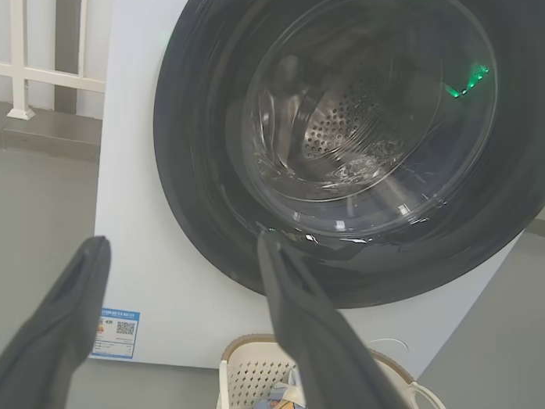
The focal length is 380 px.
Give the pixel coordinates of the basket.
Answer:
[242, 371]

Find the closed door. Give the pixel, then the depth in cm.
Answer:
(202,97), 39.2 cm

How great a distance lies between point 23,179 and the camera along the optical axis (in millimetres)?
991

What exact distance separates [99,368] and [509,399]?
79.6cm

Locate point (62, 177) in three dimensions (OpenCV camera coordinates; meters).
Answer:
(-0.625, -0.078, 1.059)

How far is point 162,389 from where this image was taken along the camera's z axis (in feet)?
1.957

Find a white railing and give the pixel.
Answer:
[16,5]

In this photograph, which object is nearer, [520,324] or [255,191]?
[255,191]

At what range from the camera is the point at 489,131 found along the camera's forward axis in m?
0.505

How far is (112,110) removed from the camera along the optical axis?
0.397 meters

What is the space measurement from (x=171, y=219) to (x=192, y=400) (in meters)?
0.319

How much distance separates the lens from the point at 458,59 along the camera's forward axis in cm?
47.7

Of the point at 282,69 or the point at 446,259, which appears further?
the point at 446,259

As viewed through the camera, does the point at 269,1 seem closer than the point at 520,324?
Yes

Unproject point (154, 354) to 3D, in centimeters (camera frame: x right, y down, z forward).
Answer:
(-18.6, 24.1, 58.9)

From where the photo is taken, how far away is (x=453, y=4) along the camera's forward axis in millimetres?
427

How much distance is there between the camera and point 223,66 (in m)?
0.388

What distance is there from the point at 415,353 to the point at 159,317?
0.446 m

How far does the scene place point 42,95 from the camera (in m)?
1.213

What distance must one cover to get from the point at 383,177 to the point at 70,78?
1.030 metres
